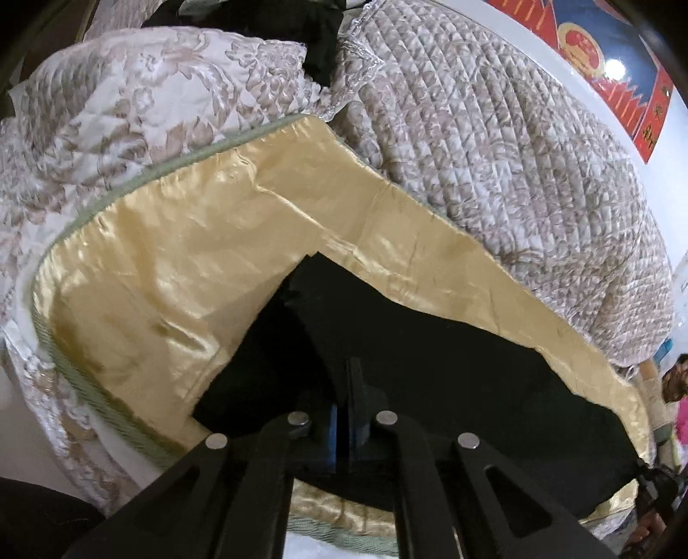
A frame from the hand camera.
Let me check the distance from pixel (480, 91) to pixel (320, 158).
(A) 177 mm
(B) 362 mm

B

please estimate depth for the gold satin cover at (194, 280)
(A) 599 mm
(B) 77 mm
(C) 153 mm
(D) 303 mm

C

Give me the range from the camera to the grey-beige quilt at (493, 151).
(A) 563 mm
(B) 398 mm

B

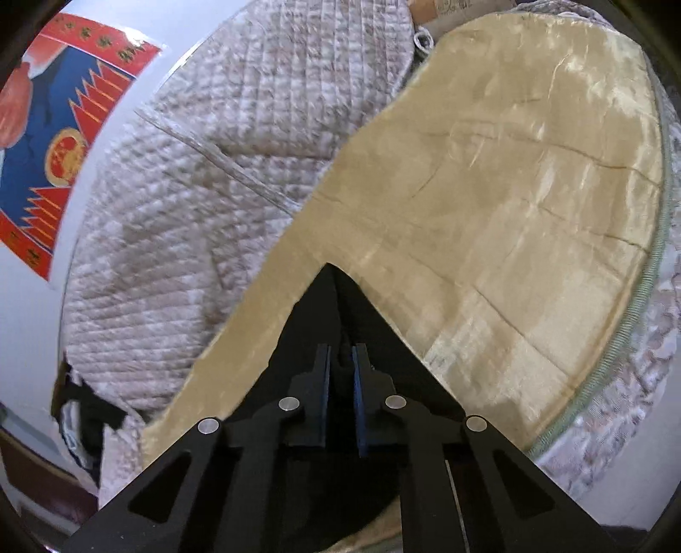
Let me check the distance from the gold cover at (511, 212) to pixel (402, 140).
(A) 215 mm
(B) 597 mm
(C) 359 mm
(D) 995 mm

A

please estimate depth for pixel (426, 264)
(A) 191 mm
(B) 88 mm
(C) 412 mm

A

Give me the range from the camera to the gold cover at (511, 212).
(A) 287 mm
(B) 149 mm
(C) 551 mm
(D) 78 mm

B

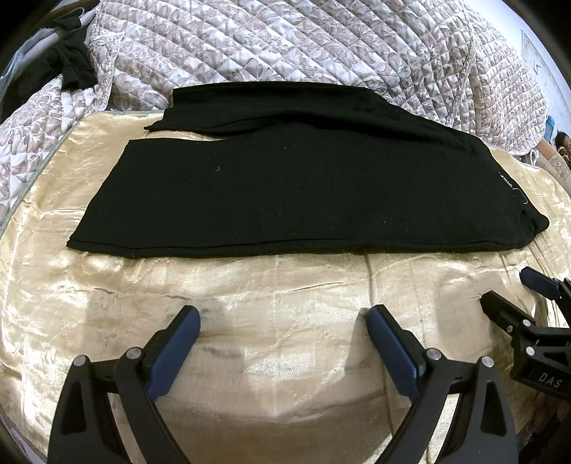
Let me check the distance from the gold bedspread at (286, 303) to pixel (370, 294).
(A) 196 mm
(B) 23 mm
(C) 47 mm
(D) 96 mm

C

please estimate depth for the gold bedspread at (286, 303)
(A) 110 mm
(B) 67 mm
(C) 41 mm

A

Give me the range from the camera to pixel (370, 294).
(A) 60 mm
(B) 112 mm

B

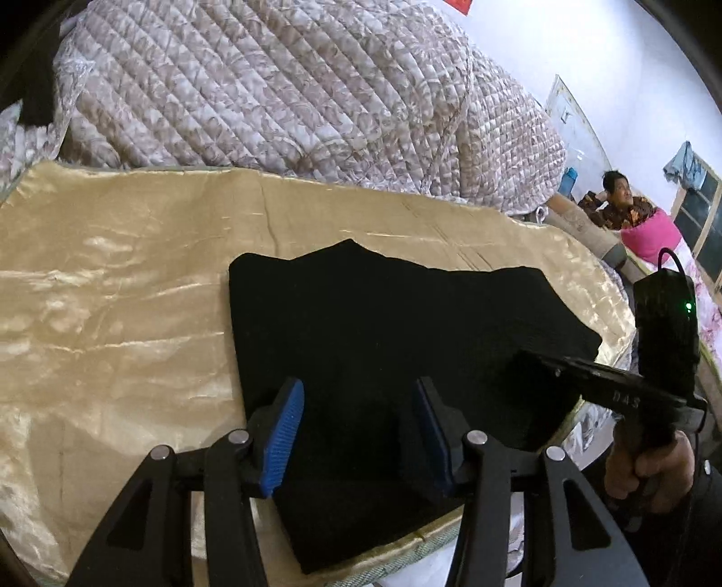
Let me check the distance from the black pants at (384, 325) to the heaped quilted bedspread at (271, 90).
(A) 435 mm
(B) 234 mm
(C) 808 mm
(D) 1502 mm

A

please estimate depth for the black pants at (384, 325)
(A) 724 mm
(B) 469 mm
(C) 304 mm
(D) 197 mm

D

Give me the range from the camera to pixel (139, 425).
(A) 99 mm
(B) 48 mm
(C) 23 mm
(D) 205 mm

A

